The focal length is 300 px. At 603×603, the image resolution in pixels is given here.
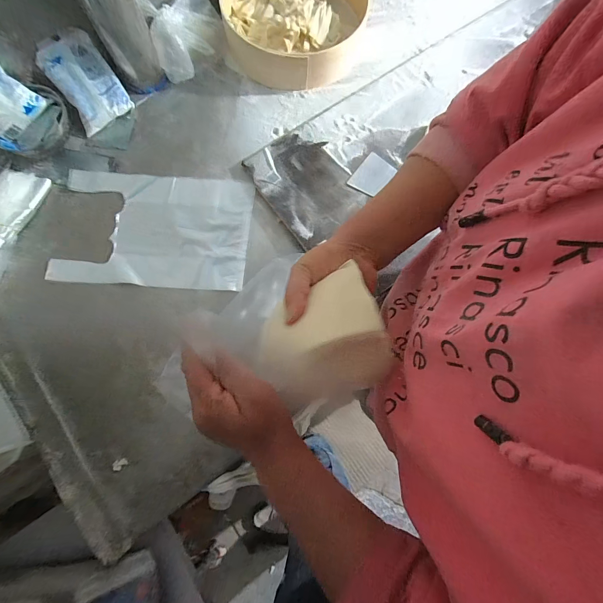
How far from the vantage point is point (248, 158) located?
0.593 m

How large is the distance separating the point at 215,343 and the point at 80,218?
369 millimetres

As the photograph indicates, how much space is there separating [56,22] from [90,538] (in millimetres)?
830

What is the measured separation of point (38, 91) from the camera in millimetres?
572

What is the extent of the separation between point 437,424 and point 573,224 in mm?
134

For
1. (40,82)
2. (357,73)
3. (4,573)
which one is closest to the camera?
(4,573)

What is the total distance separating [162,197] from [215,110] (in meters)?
0.220

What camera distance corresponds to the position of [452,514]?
0.550 feet

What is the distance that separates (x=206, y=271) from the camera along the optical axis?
54.1 cm

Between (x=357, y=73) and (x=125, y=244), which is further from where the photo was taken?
(x=357, y=73)

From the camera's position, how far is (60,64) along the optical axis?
0.562 metres

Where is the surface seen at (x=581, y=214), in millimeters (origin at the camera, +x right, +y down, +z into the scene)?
(143, -44, 154)

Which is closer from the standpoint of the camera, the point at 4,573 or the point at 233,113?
the point at 4,573

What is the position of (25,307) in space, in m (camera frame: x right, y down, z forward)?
(-0.487, 0.010, 0.535)

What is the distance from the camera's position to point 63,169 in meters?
0.587

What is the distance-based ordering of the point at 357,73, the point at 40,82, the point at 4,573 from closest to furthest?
the point at 4,573 < the point at 40,82 < the point at 357,73

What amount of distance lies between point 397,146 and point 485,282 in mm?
519

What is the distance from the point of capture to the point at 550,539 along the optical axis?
12.7 centimetres

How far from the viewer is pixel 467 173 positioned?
0.277 meters

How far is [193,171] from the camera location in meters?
0.591

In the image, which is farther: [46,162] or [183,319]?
[46,162]

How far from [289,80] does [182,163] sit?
28.7 centimetres

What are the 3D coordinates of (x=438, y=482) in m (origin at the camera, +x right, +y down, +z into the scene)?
(0.082, 0.108, 0.182)
